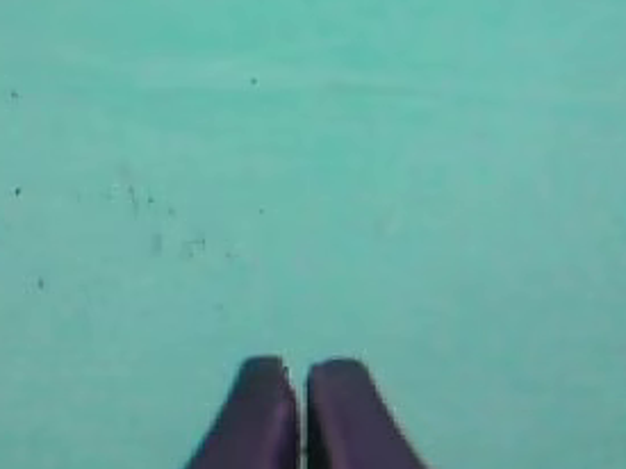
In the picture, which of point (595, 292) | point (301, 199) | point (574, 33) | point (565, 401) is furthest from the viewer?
point (574, 33)

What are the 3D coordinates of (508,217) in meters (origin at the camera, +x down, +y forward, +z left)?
(-0.005, 0.342, -0.060)

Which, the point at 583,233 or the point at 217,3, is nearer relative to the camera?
the point at 583,233

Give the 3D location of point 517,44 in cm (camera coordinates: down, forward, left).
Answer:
(-7.0, 40.6, -7.5)

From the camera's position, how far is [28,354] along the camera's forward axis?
1.021ft

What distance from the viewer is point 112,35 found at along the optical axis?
0.423m

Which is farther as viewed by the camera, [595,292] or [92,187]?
[92,187]

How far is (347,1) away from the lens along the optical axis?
433 millimetres

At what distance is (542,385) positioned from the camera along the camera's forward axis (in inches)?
11.68

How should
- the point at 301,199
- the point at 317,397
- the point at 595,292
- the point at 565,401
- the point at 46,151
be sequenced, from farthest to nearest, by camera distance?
the point at 46,151
the point at 301,199
the point at 595,292
the point at 565,401
the point at 317,397

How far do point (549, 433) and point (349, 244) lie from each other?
83 millimetres

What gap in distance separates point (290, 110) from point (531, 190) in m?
0.088

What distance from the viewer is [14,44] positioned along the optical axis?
42.0cm

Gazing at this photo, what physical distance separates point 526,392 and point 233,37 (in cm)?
18.9

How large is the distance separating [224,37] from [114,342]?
0.492 ft

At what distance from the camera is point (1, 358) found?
0.310 m

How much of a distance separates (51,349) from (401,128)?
0.449 feet

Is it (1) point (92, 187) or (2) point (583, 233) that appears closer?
(2) point (583, 233)

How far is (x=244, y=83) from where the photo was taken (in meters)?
0.397

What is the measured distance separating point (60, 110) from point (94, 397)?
12.9 cm

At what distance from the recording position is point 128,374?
305mm

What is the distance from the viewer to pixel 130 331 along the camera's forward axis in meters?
0.316

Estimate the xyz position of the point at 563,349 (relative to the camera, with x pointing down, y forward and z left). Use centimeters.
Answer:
(3.0, 30.5, -6.7)
